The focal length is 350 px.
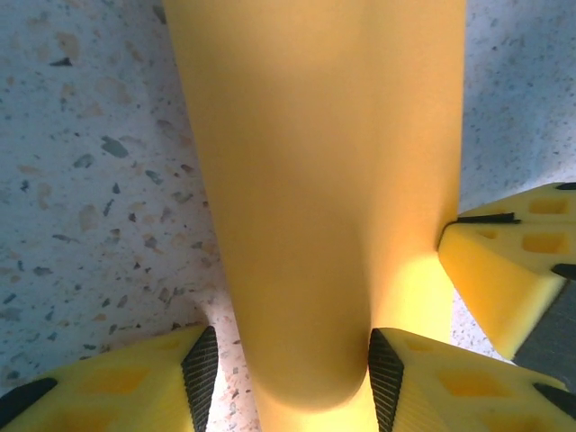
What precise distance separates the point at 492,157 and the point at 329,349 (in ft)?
0.333

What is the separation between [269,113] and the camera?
0.073m

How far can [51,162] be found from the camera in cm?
6.3

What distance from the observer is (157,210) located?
0.075 metres

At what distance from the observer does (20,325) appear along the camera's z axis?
0.068 meters

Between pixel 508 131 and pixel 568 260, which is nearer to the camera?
pixel 568 260

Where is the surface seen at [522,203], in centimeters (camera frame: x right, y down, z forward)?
(7.7, -0.4, 11.4)

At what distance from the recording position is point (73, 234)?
6.8cm

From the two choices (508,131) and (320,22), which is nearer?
(320,22)

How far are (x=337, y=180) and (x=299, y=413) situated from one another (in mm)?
73

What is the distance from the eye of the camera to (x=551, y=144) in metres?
0.163

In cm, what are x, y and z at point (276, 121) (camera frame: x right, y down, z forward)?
(-0.2, -2.0, 7.4)

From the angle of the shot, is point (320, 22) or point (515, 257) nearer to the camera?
point (320, 22)

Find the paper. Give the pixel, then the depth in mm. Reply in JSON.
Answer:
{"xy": [315, 180], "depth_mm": 82}

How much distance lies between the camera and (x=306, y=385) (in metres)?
0.104

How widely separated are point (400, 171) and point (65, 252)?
8.7 cm

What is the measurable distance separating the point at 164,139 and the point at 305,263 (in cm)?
4.4

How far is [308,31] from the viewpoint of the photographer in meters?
0.070
